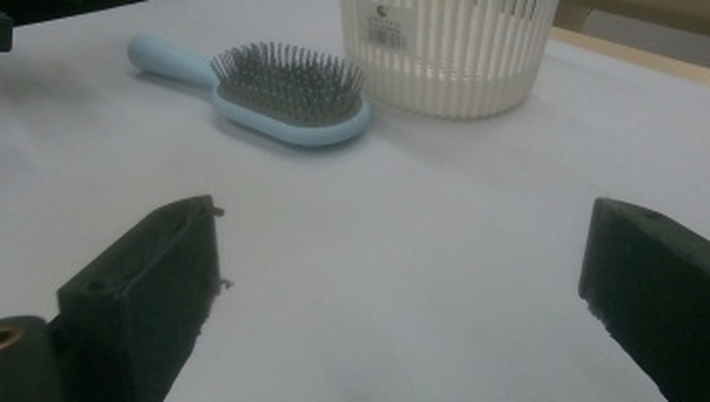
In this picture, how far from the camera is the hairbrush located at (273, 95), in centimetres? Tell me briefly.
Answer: The depth is 28.6 centimetres.
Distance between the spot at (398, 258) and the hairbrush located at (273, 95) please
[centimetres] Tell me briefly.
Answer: It's about 13.6 centimetres.
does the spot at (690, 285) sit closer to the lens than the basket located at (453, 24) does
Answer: yep
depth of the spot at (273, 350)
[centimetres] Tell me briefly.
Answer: Roughly 18.4 centimetres.
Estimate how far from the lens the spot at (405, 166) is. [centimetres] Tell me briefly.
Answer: Roughly 27.6 centimetres.
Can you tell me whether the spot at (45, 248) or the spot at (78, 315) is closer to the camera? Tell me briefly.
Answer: Pretty sure it's the spot at (78, 315).
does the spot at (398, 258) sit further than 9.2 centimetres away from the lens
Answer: yep
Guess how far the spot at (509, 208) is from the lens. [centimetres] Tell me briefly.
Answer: The spot at (509, 208) sits about 24.7 centimetres away.
